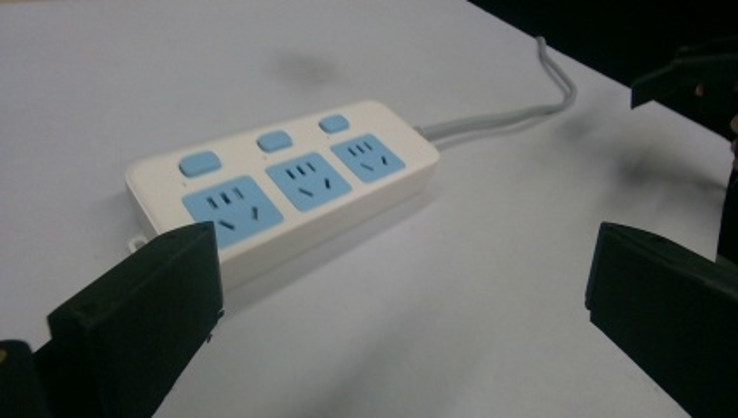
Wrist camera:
Q: Distance of the spot at pixel <392, 65> from the lens?
Options: 373 mm | 183 mm
A: 373 mm
Q: Farther one, the spot at pixel <524, 303> or the spot at pixel <564, 133>?
Options: the spot at pixel <564, 133> | the spot at pixel <524, 303>
A: the spot at pixel <564, 133>
Q: Estimate the distance from the camera to the spot at pixel <420, 244>.
Options: 226 mm | 420 mm
A: 226 mm
Q: Please report the distance between the lens and the spot at pixel <44, 202>.
Options: 183 mm | 364 mm
A: 183 mm
Q: What's the depth of the spot at pixel <695, 239> in this frame?
Options: 158 mm | 304 mm
A: 304 mm
Q: what is distance of the spot at pixel <453, 283> to the camera
Options: 114 mm | 396 mm | 213 mm | 61 mm
A: 213 mm
